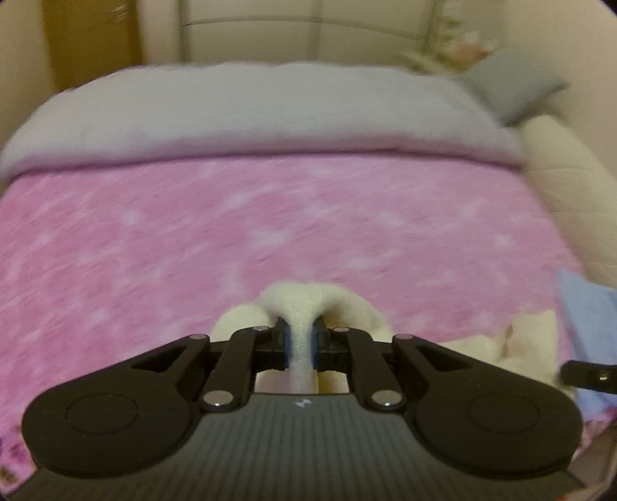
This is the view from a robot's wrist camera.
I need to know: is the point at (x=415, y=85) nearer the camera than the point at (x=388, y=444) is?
No
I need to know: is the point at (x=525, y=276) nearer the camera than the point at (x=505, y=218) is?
Yes
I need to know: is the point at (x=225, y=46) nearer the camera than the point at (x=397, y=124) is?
No
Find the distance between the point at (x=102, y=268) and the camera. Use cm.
About 48.7 centimeters
